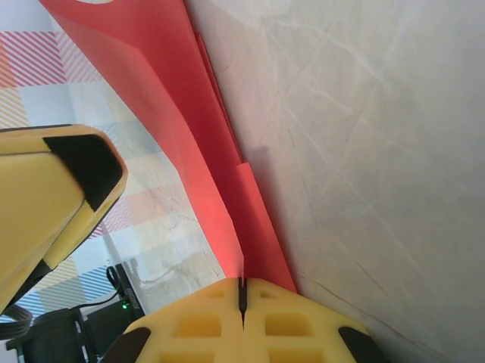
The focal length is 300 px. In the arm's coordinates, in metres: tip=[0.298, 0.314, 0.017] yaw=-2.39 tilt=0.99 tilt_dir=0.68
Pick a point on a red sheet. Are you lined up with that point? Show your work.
Red sheet: at (140, 43)
Spot straight below the gripper: (262, 285)
Error right in the picture ≈ -0.041 m
Error up in the picture ≈ 0.074 m
Picture right, in the arm's axes = (cos(yaw), sin(yaw)) = (cos(-2.39), sin(-2.39)) = (-0.731, -0.683)
Picture up, in the arm's axes = (-sin(yaw), cos(yaw)) = (0.683, -0.731)
Move = error right · picture right + error up · picture up = -0.041 · (-0.731, -0.683) + 0.074 · (0.683, -0.731) = (0.081, -0.026) m
New position = tip + move = (0.298, 0.314) + (0.081, -0.026) = (0.379, 0.288) m
Distance to move = √(0.081² + (-0.026)²) = 0.085 m
Lined up (within 0.02 m)? 0.085 ≥ 0.02, so no
